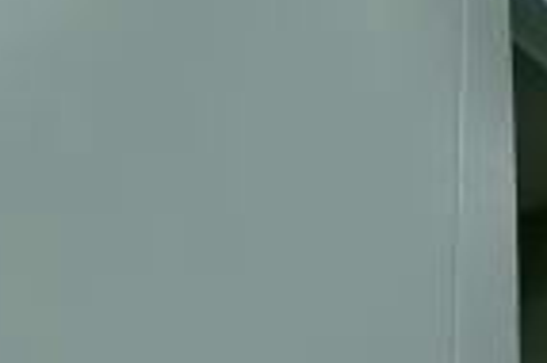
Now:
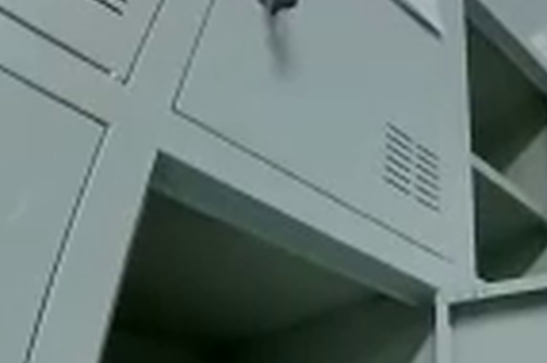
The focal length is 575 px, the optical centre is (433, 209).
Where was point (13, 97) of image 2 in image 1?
out of view
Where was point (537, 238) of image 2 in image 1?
out of view
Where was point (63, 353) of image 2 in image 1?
[485, 174]
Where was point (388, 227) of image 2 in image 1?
out of view
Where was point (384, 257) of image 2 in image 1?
out of view
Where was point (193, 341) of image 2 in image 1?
hidden
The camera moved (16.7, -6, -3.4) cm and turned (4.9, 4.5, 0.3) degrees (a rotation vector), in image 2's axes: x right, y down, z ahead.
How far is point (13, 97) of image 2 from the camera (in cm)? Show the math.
In image 1: out of view, so can't triangulate
Depth: about 24.5 cm
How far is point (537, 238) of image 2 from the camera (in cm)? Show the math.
In image 1: out of view, so can't triangulate
Depth: about 82.8 cm
